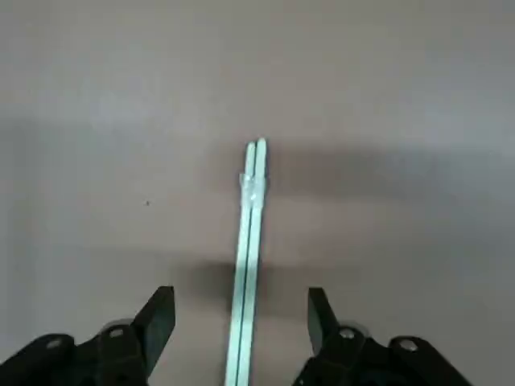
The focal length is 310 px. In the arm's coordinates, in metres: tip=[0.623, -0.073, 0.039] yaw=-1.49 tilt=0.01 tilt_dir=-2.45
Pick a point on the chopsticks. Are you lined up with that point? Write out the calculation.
Chopsticks: at (250, 250)
Where the gripper would land: (246, 270)
Gap right in the picture ≈ 0.003 m
Gap up in the picture ≈ 0.013 m
Picture right, in the arm's axes = (cos(yaw), sin(yaw)) = (cos(-1.49), sin(-1.49)) = (0.081, -0.997)
Picture up, in the arm's axes = (-sin(yaw), cos(yaw)) = (0.997, 0.081)
Move = gap right × picture right + gap up × picture up = 0.003 × (0.081, -0.997) + 0.013 × (0.997, 0.081) = (0.013, -0.002) m
New position = tip + move = (0.623, -0.073) + (0.013, -0.002) = (0.636, -0.075) m
Distance to move = √(0.013² + (-0.002)²) = 0.013 m
Lined up (within 0.02 m)? 0.013 < 0.02, so yes
